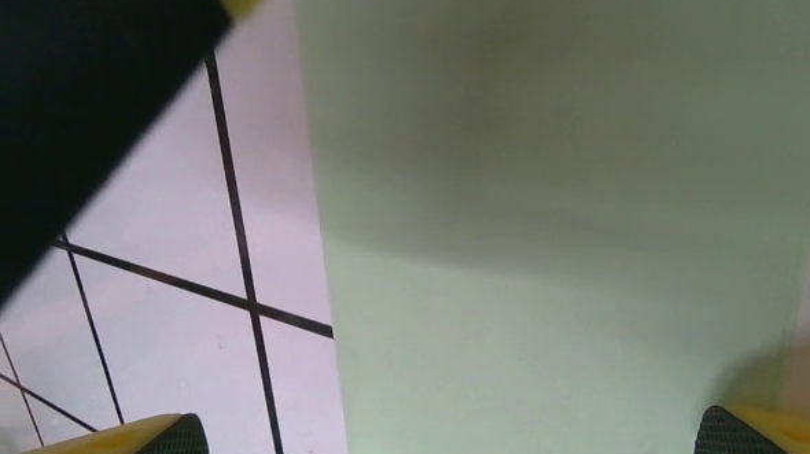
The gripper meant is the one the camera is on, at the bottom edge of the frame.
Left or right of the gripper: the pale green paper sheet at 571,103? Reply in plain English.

Confirmed: right.

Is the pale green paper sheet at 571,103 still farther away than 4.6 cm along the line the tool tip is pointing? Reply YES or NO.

NO

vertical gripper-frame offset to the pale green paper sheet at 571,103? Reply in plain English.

I'd say 5.2 cm up.

